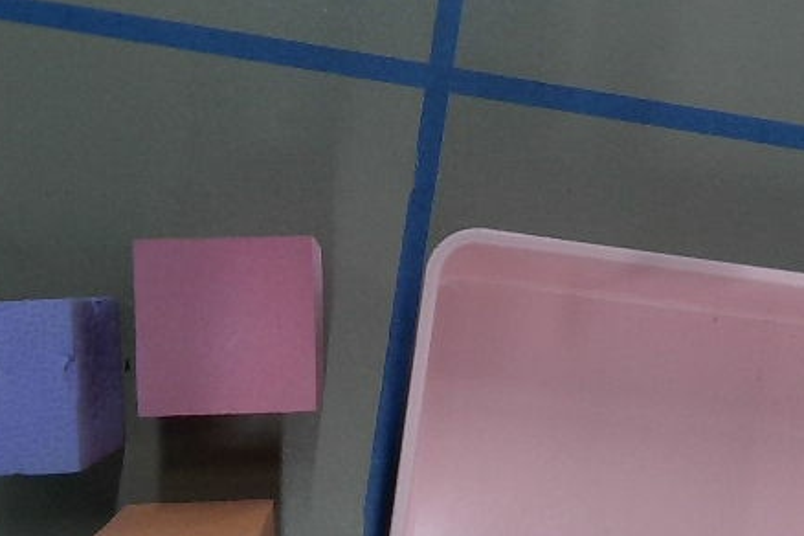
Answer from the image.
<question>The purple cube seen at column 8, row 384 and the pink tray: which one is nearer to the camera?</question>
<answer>the purple cube</answer>
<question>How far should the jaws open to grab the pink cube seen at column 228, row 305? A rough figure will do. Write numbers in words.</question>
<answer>six centimetres</answer>
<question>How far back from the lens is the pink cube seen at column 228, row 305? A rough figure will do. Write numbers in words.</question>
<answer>twenty-eight centimetres</answer>
